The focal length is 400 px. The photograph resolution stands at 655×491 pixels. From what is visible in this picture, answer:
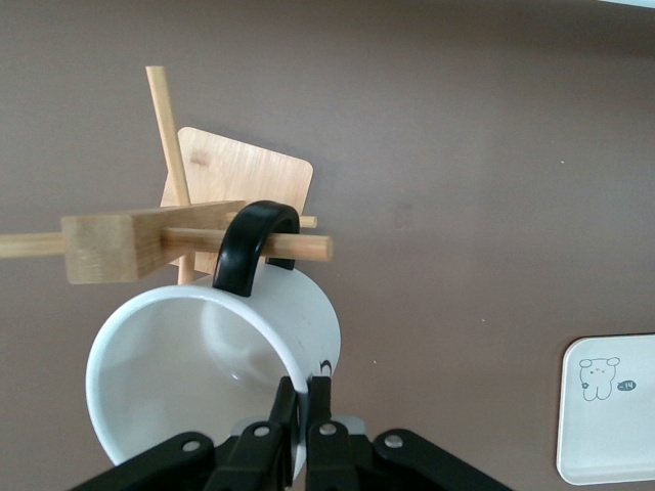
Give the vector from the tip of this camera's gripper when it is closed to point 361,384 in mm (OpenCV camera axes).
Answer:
(51, 114, 355)

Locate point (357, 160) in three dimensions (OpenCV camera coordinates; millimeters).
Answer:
(32, -109, 478)

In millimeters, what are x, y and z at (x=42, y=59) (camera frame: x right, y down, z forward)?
(-315, -208, 430)

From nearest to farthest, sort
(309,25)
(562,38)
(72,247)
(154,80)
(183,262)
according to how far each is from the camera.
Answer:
(72,247)
(154,80)
(183,262)
(309,25)
(562,38)

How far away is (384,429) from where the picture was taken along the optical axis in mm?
532

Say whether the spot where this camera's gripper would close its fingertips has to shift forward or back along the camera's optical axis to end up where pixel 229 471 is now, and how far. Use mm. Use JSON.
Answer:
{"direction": "back", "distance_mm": 72}

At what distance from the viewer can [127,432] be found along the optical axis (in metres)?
0.157

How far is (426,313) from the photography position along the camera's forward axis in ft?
1.686

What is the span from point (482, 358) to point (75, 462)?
54.3 centimetres

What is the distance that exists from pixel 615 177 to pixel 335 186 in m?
0.368

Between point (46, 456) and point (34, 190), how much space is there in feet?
1.085

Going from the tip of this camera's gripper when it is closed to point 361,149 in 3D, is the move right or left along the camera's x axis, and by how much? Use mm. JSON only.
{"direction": "right", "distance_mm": 48}

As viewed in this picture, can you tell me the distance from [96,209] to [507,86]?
51.2 cm

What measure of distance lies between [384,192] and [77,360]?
428mm

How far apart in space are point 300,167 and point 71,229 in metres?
0.340

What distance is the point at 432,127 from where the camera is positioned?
48.1 centimetres

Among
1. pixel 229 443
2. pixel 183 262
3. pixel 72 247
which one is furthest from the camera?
pixel 183 262

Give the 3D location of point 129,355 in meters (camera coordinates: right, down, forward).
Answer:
(-0.082, 0.043, 0.160)

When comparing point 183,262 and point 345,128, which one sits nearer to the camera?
point 183,262

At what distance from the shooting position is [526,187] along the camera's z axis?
1.649 ft

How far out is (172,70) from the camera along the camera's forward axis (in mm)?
444

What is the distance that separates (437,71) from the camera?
47.2 cm

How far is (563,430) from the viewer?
1.816 feet

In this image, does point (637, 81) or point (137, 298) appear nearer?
point (137, 298)

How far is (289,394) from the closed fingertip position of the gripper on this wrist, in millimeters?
23

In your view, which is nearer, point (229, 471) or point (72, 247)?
point (229, 471)

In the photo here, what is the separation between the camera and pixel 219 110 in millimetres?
455
